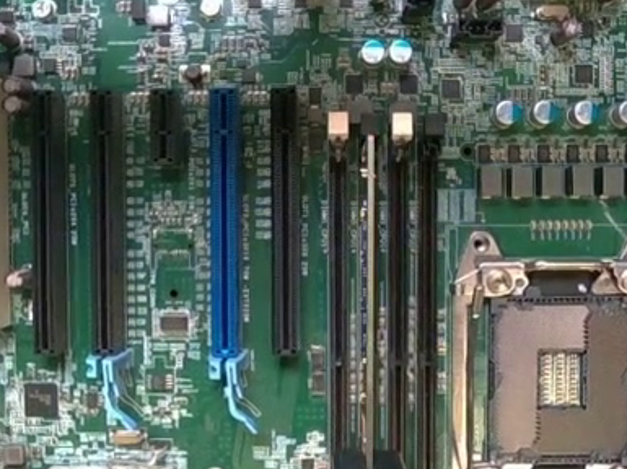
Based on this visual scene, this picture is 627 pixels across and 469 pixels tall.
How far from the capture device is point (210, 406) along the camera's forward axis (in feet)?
0.741

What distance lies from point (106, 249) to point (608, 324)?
0.573ft

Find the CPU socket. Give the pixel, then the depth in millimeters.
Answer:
(561, 378), 223 millimeters

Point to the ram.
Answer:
(368, 290)

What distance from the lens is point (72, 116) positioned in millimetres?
224

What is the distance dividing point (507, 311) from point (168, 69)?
14.5 centimetres

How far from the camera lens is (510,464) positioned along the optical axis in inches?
8.78

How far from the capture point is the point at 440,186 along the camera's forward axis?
0.223 metres

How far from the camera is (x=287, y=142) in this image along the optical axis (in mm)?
216

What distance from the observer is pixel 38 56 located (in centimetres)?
22.3

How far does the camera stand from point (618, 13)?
0.220 meters

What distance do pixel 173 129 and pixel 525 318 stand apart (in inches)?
5.40

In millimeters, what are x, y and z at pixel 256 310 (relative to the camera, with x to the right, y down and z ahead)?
(-20, 26, 225)

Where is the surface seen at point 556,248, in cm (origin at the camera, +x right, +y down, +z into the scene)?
(8.4, 0.5, 22.2)

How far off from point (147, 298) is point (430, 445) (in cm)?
11.1

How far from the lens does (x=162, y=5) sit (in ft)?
0.726
